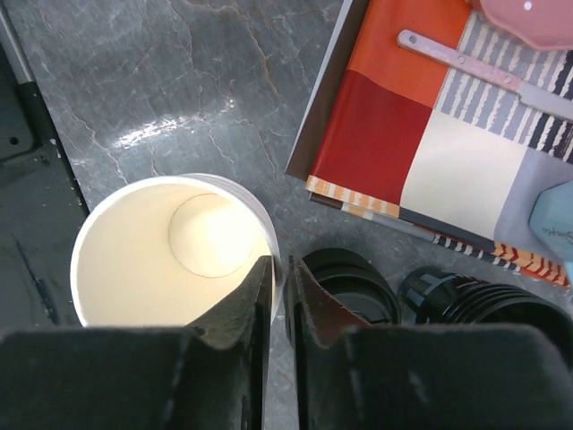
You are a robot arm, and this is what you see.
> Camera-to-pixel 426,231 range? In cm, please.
about 31.5 centimeters
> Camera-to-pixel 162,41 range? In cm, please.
about 28.4 centimeters
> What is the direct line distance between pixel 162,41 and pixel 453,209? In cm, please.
about 28.9 centimeters
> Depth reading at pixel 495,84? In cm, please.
about 30.4 centimeters
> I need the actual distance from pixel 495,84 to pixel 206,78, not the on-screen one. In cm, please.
about 25.1 centimeters
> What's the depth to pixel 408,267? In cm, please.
about 32.8 centimeters
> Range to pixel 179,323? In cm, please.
about 18.4 centimeters
